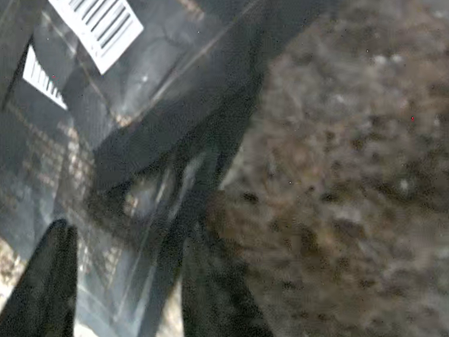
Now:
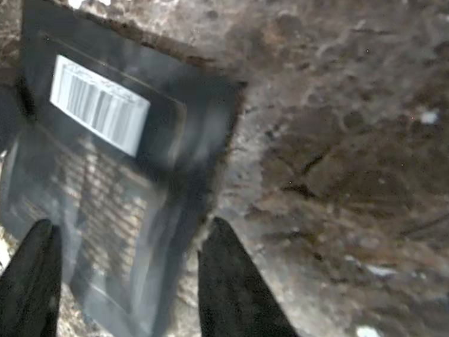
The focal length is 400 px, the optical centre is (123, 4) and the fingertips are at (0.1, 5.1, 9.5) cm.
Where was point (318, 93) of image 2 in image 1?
[385, 317]
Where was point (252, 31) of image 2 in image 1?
[301, 228]
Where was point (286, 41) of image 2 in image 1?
[345, 250]
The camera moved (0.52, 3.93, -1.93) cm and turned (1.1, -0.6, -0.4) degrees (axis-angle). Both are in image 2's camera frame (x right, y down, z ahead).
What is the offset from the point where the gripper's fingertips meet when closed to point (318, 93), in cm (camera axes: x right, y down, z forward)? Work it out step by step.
Same point in image 1: (385, 317)
Lens distortion: small
Without the rotation = (385, 317) rotated by (-1.1, 0.6, 0.4) degrees = (393, 334)
Parallax in y = 334 − 93 = 241 px
Pixels from centre = 334 − 4 = 330 px
Depth = (focal length × move down − pixels from centre × move ahead) ÷ parallax = (400 × 3.93 − 330 × (-1.93)) ÷ 241 = (1572 − (-636.9)) ÷ 241 = 2208.9 ÷ 241 = 9.2 cm
Right of the camera = (x − centre x) × depth ÷ focal length = (318 − 123) × 9.2 ÷ 400 = 4.5 cm
Down from the camera = (y − centre y) × depth ÷ focal length = (93 − 4) × 9.2 ÷ 400 = 2.0 cm
Offset = (right, down, depth) − fingertips = (4.5, 2.0, 9.2) − (0.1, 5.1, 9.5) = (4.4, -3.1, -0.3) cm
Between the fingers? no
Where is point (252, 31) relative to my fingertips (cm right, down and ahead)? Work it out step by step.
Same point in image 1: (301, 228)
Lens distortion: small
Without the rotation = (301, 228) rotated by (-1.1, 0.6, 0.4) degrees = (306, 241)
Parallax in y = 241 − 31 = 210 px
Pixels from centre = 241 − 4 = 237 px
Depth = (focal length × move down − pixels from centre × move ahead) ÷ parallax = (400 × 3.93 − 237 × (-1.93)) ÷ 210 = (1572 − (-457.41)) ÷ 210 = 2029.41 ÷ 210 = 9.7 cm
Right of the camera = (x − centre x) × depth ÷ focal length = (252 − 123) × 9.7 ÷ 400 = 3.1 cm
Down from the camera = (y − centre y) × depth ÷ focal length = (31 − 4) × 9.7 ÷ 400 = 0.7 cm
Offset = (right, down, depth) − fingertips = (3.1, 0.7, 9.7) − (0.1, 5.1, 9.5) = (3.0, -4.4, 0.2) cm
Between the fingers? no
